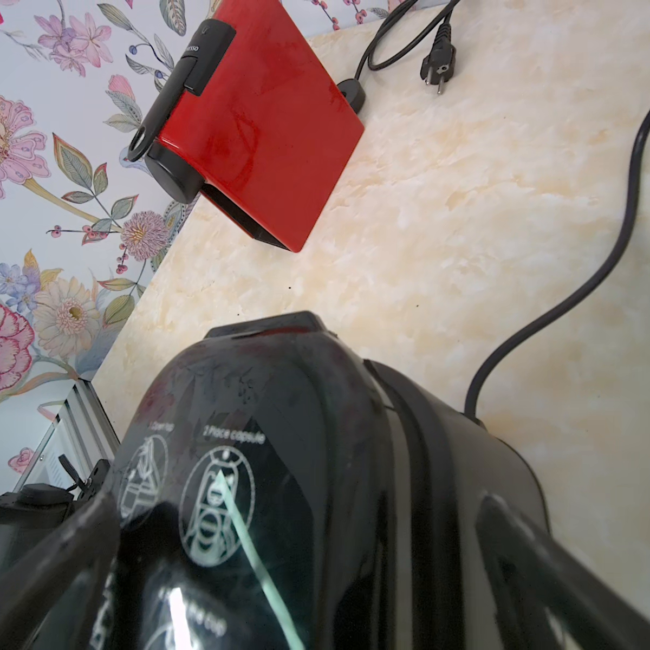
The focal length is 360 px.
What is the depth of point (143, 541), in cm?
9.0
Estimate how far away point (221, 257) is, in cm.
56.1
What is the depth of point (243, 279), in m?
0.508
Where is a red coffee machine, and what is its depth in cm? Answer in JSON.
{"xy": [251, 129], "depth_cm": 38.0}
